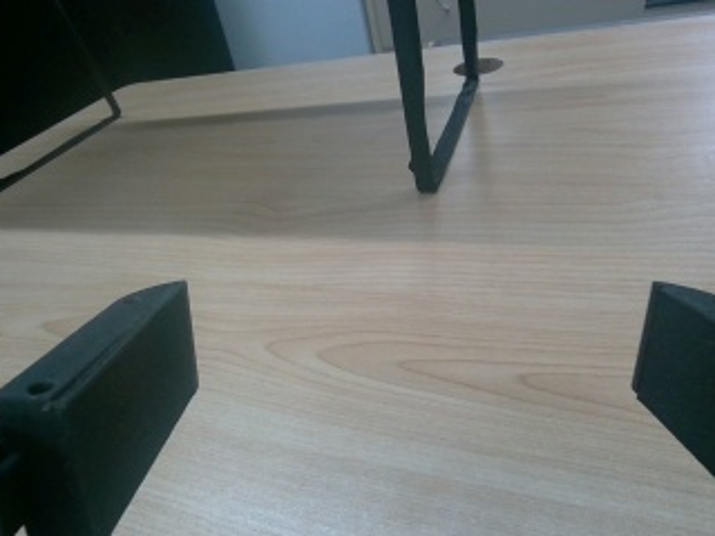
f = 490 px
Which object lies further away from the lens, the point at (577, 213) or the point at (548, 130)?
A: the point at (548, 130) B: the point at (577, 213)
A
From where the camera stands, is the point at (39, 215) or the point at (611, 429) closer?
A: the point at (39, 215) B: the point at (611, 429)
B
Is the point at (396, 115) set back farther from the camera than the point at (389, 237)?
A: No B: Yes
B
